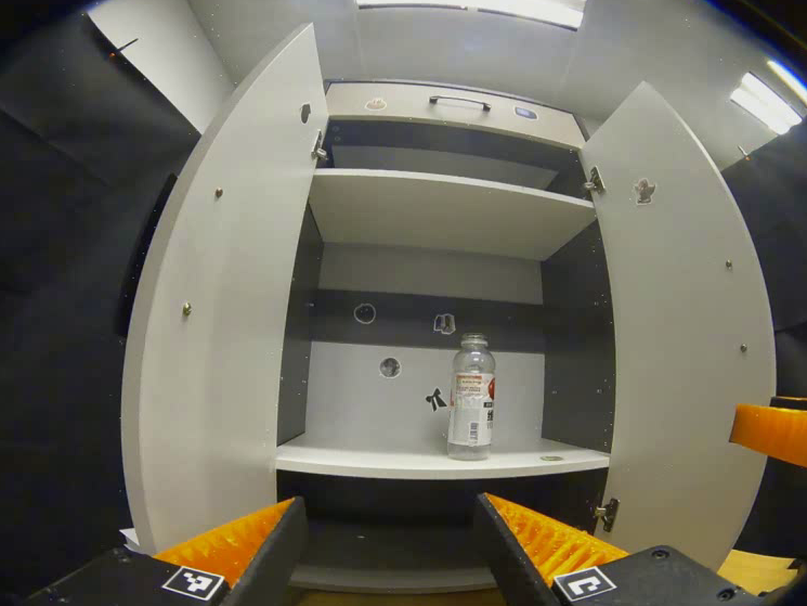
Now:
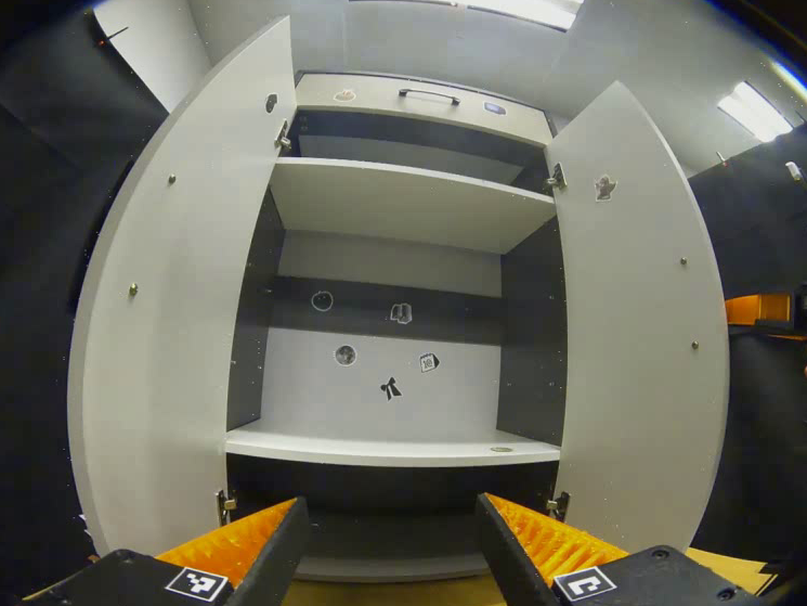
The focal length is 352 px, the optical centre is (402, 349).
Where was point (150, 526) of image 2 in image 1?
hidden
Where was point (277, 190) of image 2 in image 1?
[316, 202]
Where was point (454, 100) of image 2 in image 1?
[485, 105]
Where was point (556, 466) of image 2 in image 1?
[605, 473]
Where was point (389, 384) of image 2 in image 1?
[434, 395]
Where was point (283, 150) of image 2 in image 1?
[319, 161]
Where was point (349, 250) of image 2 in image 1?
[390, 262]
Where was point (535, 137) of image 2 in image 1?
[568, 141]
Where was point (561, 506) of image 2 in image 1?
[610, 513]
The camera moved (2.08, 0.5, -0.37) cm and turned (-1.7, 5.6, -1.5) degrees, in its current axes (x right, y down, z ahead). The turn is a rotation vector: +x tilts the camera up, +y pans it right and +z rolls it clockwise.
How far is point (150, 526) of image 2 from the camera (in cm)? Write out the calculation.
In image 1: hidden, so can't triangulate
Depth by eye ≈ 16.4 cm
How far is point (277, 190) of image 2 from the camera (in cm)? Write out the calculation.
In image 1: (316, 202)
Lens distortion: too large to triangulate
Depth by eye ≈ 48.7 cm
